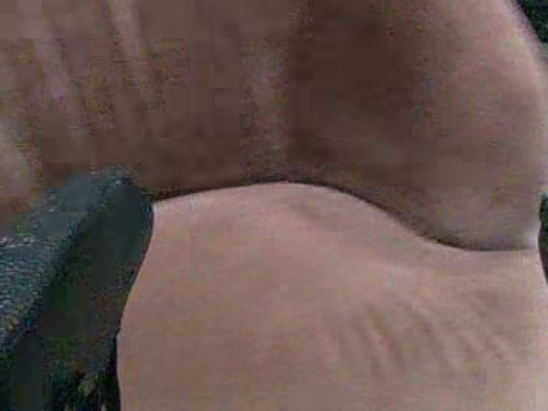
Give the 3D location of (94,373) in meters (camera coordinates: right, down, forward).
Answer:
(-0.022, 0.021, 0.081)

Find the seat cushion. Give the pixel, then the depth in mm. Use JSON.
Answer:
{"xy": [337, 334], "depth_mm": 579}

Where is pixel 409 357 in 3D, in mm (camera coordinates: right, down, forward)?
(119, 133, 557)

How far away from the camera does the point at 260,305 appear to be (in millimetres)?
621

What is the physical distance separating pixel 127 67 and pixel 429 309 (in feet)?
1.40

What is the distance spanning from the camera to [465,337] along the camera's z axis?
22.62 inches

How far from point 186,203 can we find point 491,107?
0.39 meters

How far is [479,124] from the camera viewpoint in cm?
59.6

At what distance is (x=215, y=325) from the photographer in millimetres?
607

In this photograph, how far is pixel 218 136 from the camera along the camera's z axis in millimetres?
767

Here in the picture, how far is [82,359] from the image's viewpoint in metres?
0.08

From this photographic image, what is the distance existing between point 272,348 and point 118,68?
0.37 m

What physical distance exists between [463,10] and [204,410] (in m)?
0.44

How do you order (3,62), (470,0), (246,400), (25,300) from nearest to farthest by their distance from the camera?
(25,300)
(246,400)
(470,0)
(3,62)

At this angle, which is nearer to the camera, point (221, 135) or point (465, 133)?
point (465, 133)

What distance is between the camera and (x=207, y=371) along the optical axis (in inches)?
22.21

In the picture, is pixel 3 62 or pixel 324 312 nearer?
pixel 324 312

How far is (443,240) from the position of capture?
67.9cm
